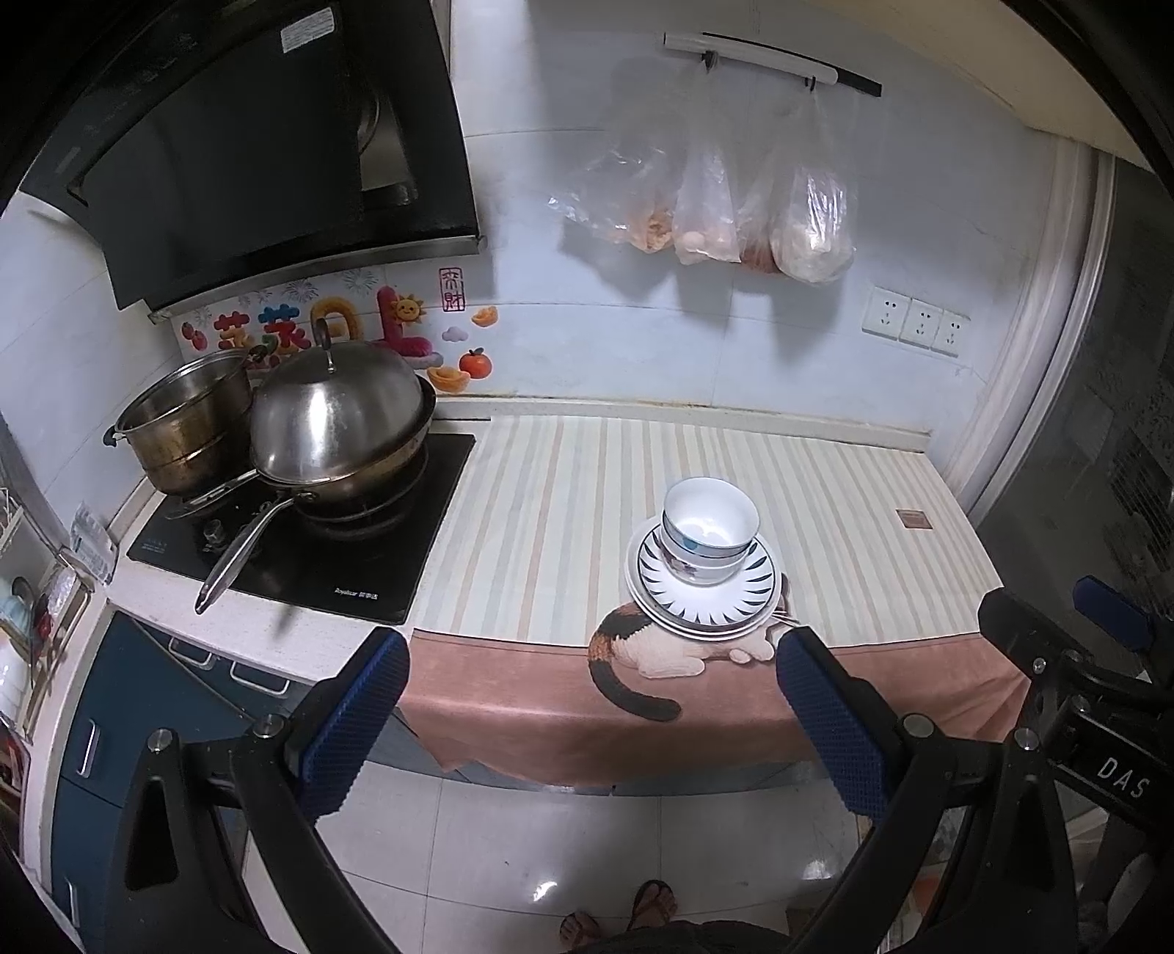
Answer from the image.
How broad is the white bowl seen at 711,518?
Side to side, the width of the white bowl seen at 711,518 is about 11.7 cm.
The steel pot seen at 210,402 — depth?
The distance between the lens and the steel pot seen at 210,402 is 52.9 cm.
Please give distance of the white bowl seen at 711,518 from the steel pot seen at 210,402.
The 3D distance between the white bowl seen at 711,518 and the steel pot seen at 210,402 comes to 79.5 cm.
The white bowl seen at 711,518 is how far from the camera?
Along the camera's viewing axis, the white bowl seen at 711,518 is 56.3 cm out.
